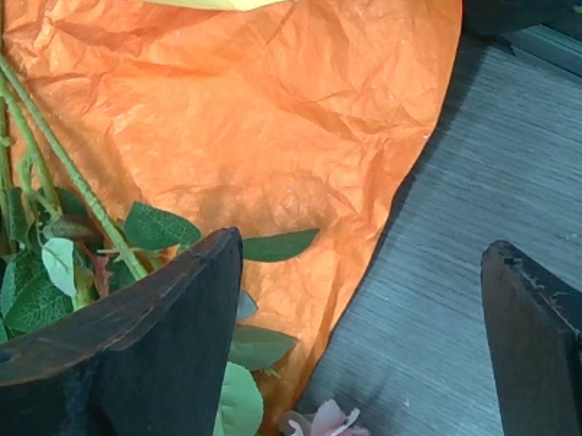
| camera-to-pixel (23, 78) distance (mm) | 384 |
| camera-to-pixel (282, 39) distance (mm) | 292 |
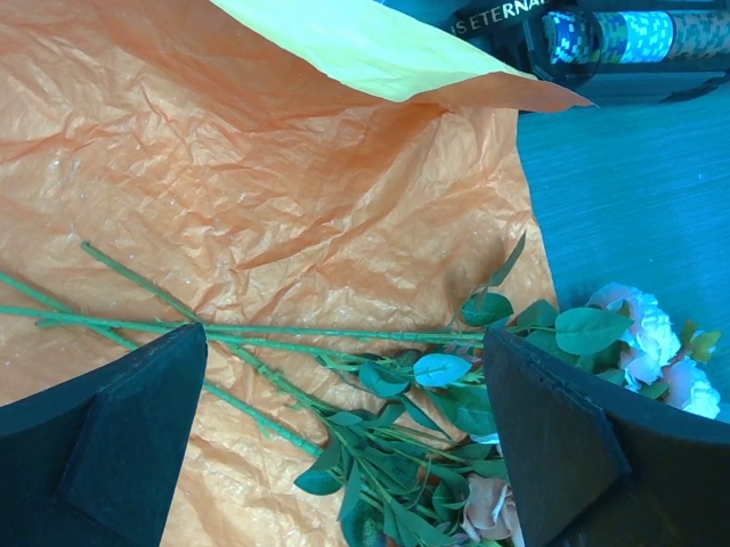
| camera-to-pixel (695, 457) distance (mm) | 59 |
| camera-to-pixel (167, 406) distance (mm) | 115 |
